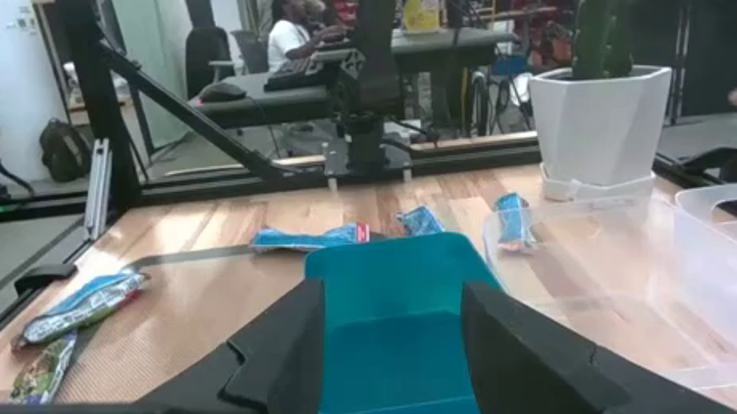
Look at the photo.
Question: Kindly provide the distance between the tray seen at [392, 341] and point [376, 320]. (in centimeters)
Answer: 3.1 cm

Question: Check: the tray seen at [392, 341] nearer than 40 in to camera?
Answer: yes

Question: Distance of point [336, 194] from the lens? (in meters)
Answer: 0.724 m

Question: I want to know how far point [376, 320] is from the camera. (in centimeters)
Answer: 42.8 cm

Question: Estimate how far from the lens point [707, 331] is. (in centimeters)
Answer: 37.6 cm

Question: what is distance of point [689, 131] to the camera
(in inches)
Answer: 127.1 in

